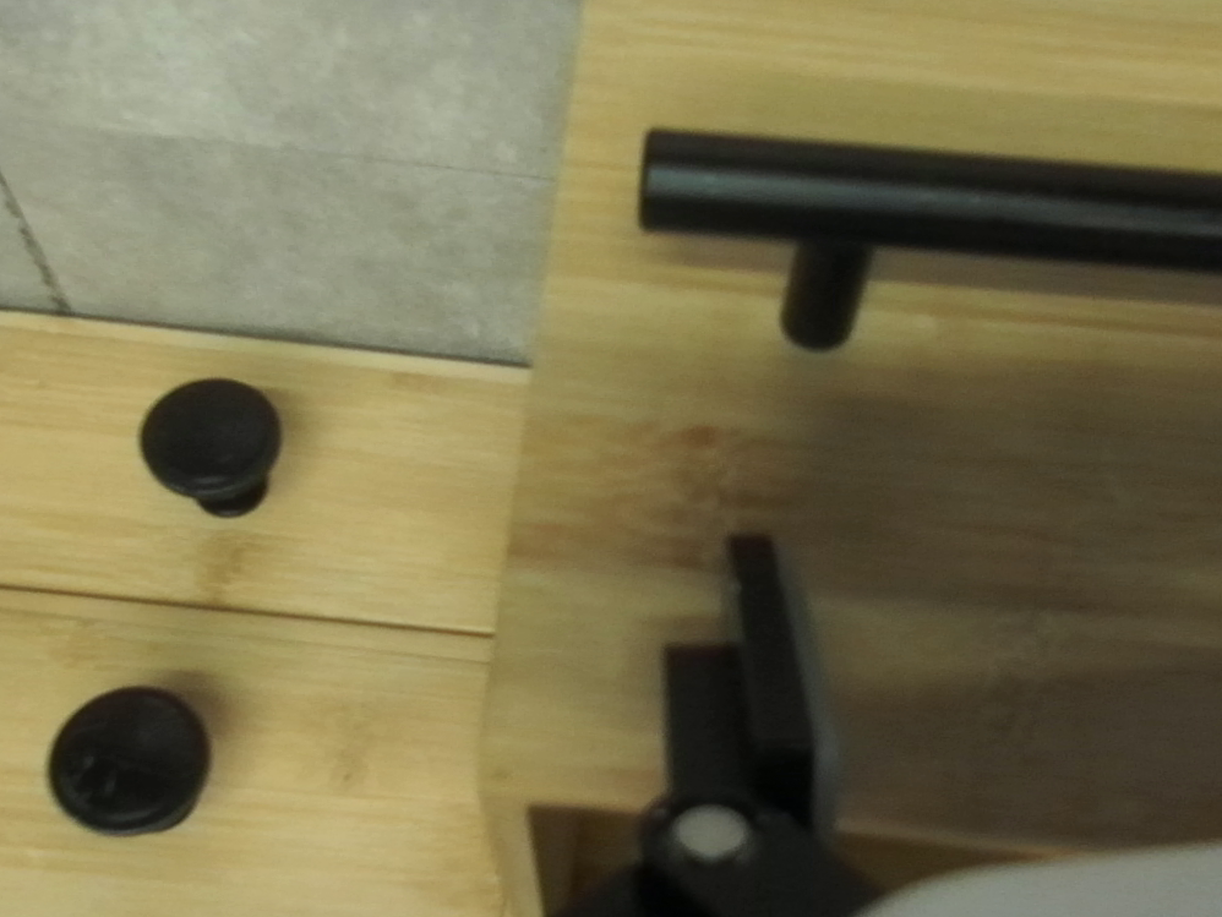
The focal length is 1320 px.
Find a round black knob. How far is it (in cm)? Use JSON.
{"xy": [211, 427], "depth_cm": 29.8}
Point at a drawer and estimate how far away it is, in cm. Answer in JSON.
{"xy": [22, 501], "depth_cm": 31.0}
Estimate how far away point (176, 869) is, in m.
0.27
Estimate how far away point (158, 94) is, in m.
0.27
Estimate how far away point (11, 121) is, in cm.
28.1
